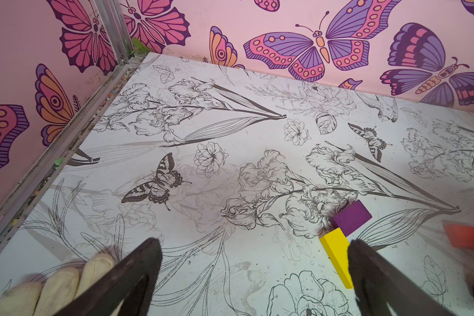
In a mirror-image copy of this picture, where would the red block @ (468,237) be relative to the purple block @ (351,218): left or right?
left
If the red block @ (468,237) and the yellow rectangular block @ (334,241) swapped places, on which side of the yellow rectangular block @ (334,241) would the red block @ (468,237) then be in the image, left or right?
left
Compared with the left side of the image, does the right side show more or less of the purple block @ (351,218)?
more
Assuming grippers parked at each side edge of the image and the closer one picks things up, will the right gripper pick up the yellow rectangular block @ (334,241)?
yes
